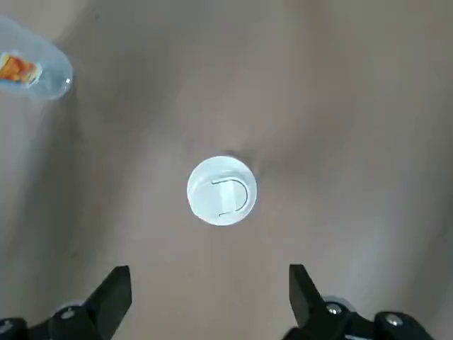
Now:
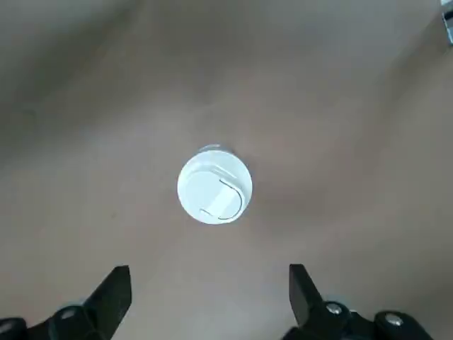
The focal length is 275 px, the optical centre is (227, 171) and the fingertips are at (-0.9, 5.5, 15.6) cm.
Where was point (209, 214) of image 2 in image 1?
[228, 212]
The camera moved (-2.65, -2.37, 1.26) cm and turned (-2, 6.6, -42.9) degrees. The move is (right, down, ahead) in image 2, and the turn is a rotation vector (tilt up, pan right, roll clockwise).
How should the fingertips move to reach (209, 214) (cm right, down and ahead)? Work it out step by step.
Match in image 1: (228, 212)
Lens distortion: small
With the camera's turn undone = (228, 212) rotated by (2, -6.6, 42.9) degrees = (174, 182)
Parallax in x = 174 - 209 = -35 px
Pixels from centre = 174 - 227 = -53 px
Depth = (focal length × move right - pixels from centre × move ahead) / parallax = (275 × (-2.65) - (-53) × 1.26) / (-35) = (-728.75 - (-66.78)) / (-35) = -661.97 / (-35) = 18.9 cm
Right of the camera = (x - centre x) × depth / focal length = (209 - 227) × 18.9 / 275 = -1.2 cm
Down from the camera = (y - centre y) × depth / focal length = (214 - 171) × 18.9 / 275 = 3.0 cm
Offset = (right, down, depth) - fingertips = (-1.2, 3.0, 18.9) - (-0.9, 5.5, 15.6) = (-0.3, -2.5, 3.3) cm
Would the fingertips close on that exact spot? no
